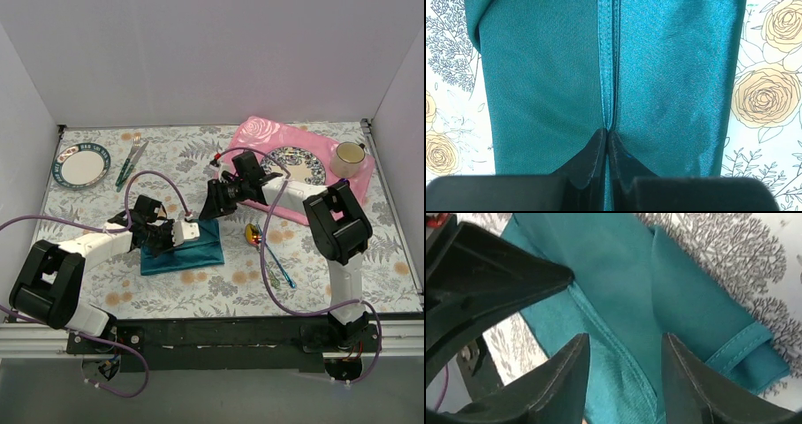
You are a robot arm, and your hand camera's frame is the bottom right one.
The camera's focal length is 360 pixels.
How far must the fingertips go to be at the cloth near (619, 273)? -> Something like 2.9 inches.
